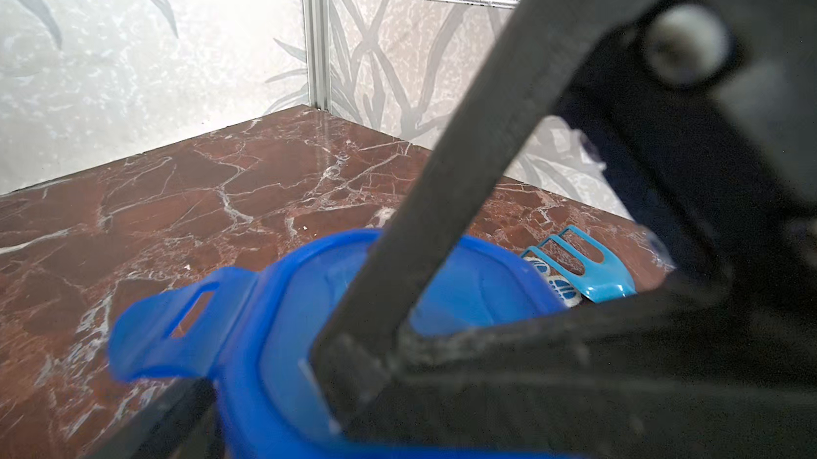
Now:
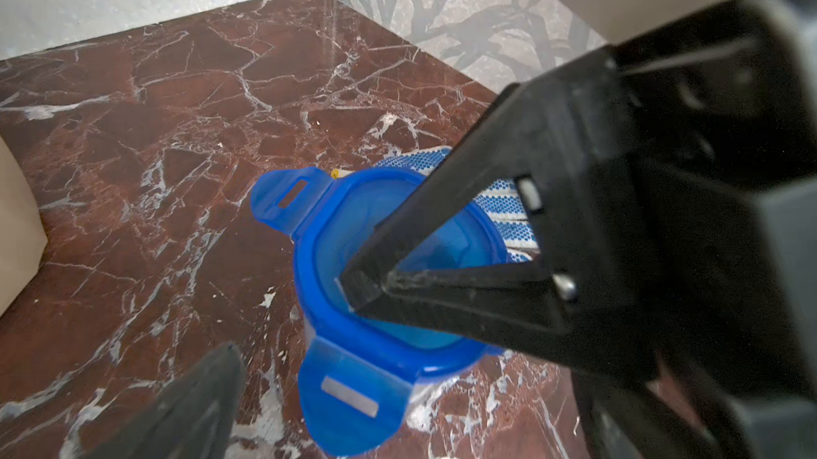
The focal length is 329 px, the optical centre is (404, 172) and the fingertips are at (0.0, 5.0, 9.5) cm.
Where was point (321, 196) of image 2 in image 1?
[246, 298]
